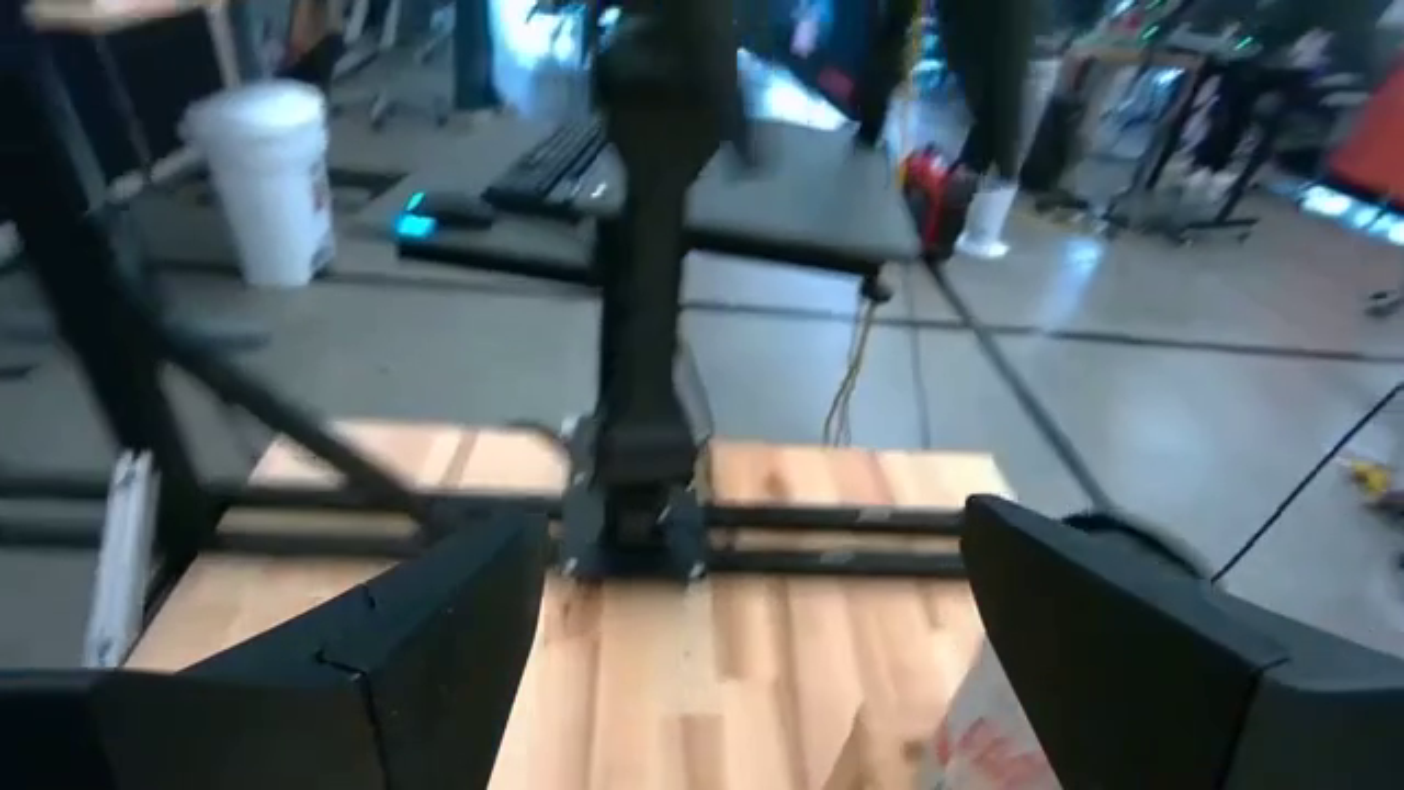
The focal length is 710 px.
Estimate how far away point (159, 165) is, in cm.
317.5
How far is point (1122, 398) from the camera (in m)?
2.575
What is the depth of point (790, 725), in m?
0.519
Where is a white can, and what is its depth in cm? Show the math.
Pixel: (255, 128)
Endpoints: (252, 84), (263, 286)
Size in pixels = sqrt((263 - 252)^2 + (286 - 84)^2) = 202 px
True size: about 67.7 cm
Distance from the camera = focal length * true size / size in pixels = 710 * 67.7 / 202 = 238.0 cm
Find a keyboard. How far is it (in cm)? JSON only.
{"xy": [553, 165], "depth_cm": 115.6}
